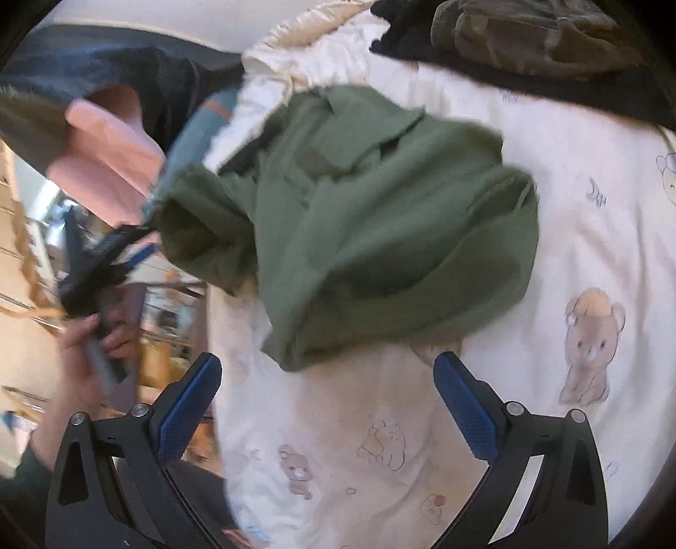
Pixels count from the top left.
nearer item, the surface at (494, 425) vs the surface at (507, 388): the surface at (494, 425)
the surface at (307, 141) depth: 25 centimetres
extra depth of the surface at (415, 414) over the surface at (437, 297): 3 centimetres
the surface at (549, 269) camera range: 12 centimetres
est. distance the surface at (494, 425) to the surface at (307, 141): 29 centimetres
